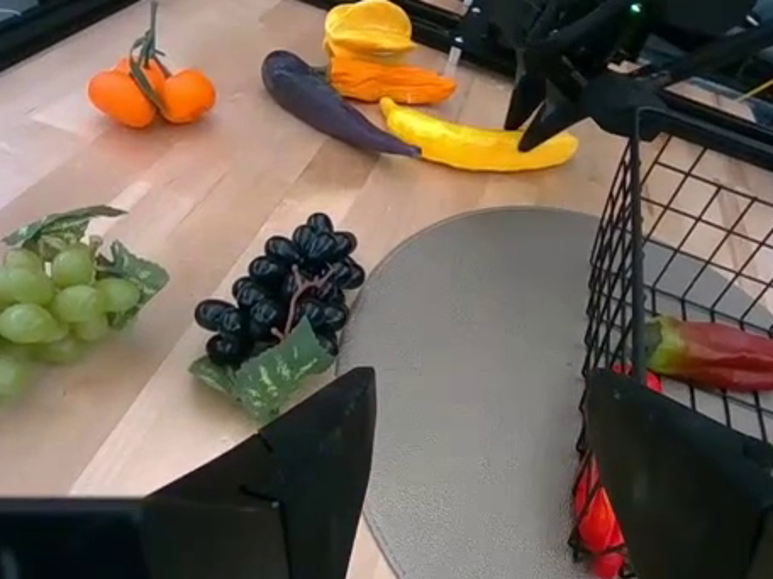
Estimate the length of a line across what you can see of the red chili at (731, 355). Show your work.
Actual span ≈ 4.1 cm
Endpoints: (726, 389), (736, 329)
Apparent span = √((736 - 726)² + (389 - 329)²) = 61 px
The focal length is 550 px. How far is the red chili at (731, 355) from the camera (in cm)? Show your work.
Distance = focal length × actual span / apparent span = 550 × 4.1 / 61 = 37.0 cm
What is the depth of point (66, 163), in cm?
37.3
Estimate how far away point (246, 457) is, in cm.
7.1
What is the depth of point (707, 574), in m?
0.066
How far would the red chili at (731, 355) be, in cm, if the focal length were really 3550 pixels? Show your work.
Distance = focal length × actual span / apparent span = 3550 × 4.1 / 61 = 238.6 cm
